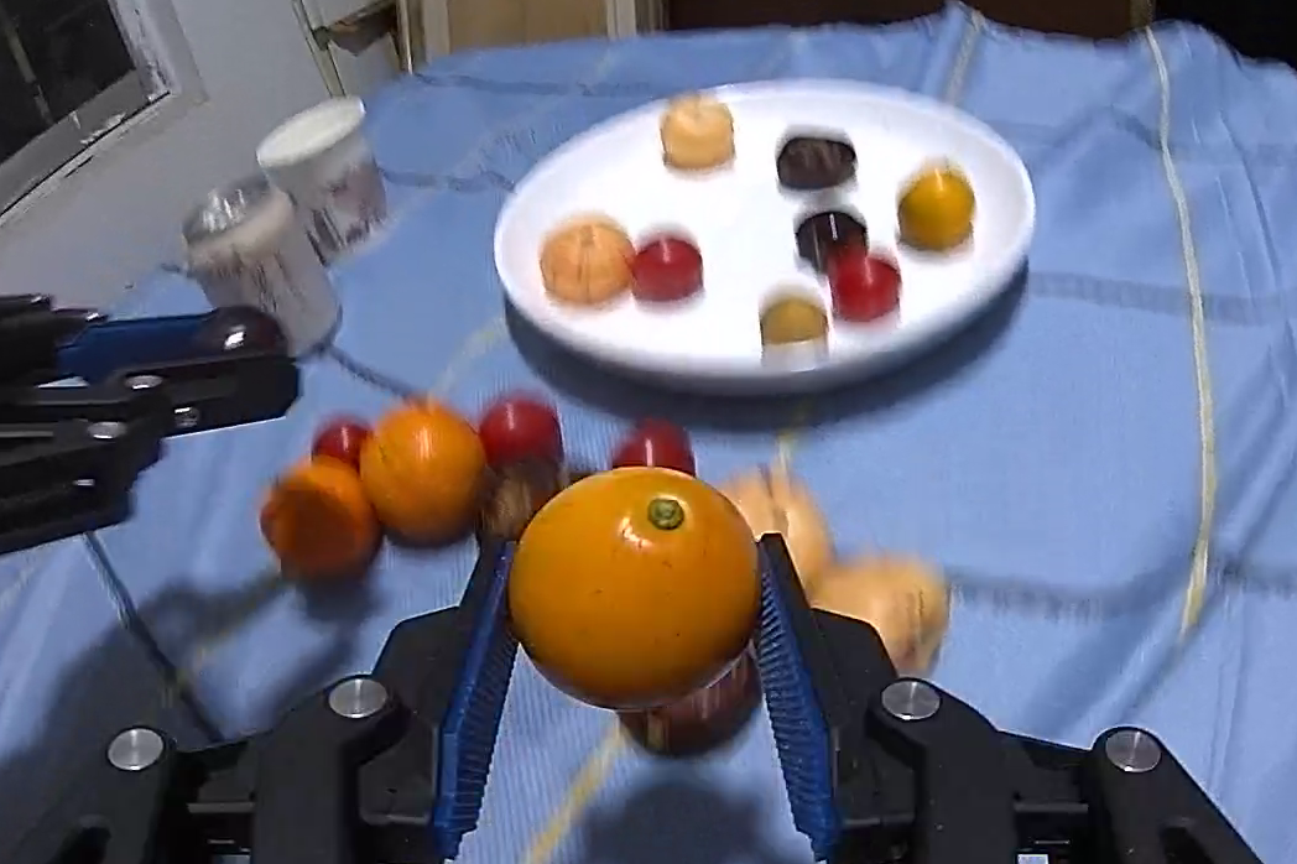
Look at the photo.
Operator: How much distance lies between the small orange @ (x=635, y=567) and the blue checked cloth @ (x=1227, y=489), point to point?
(A) 31.2in
(B) 8.6in
(C) 16.4in
Robot: (B)
Operator: Test: the small orange @ (x=635, y=567) width greater than 3in?
(A) Yes
(B) No
Robot: (B)
Operator: How far does the camera sit from the small orange @ (x=635, y=567)?
(A) 3.8in
(B) 6.7in
(C) 11.8in
(D) 2.2in
Robot: (A)
Operator: Of the blue checked cloth @ (x=1227, y=489) and the paper cup @ (x=319, y=159), which one is farther from the camera?
(A) the blue checked cloth
(B) the paper cup
Robot: (B)
